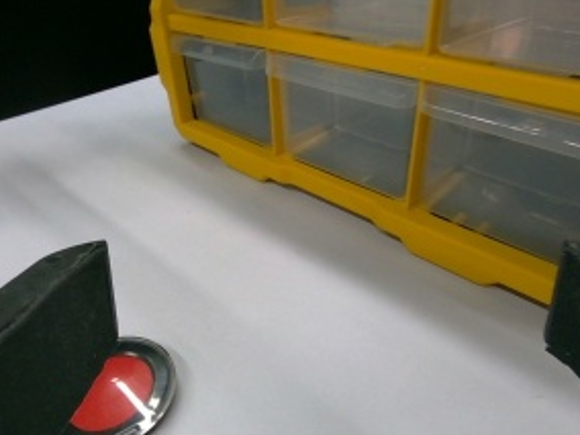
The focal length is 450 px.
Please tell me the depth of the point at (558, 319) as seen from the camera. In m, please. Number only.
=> 0.074
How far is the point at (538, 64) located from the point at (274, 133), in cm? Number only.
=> 18.9
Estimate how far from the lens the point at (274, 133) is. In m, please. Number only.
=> 0.341
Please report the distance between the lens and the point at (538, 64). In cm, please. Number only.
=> 19.6
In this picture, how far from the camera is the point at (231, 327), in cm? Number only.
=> 23.7
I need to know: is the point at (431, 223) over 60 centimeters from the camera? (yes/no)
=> No
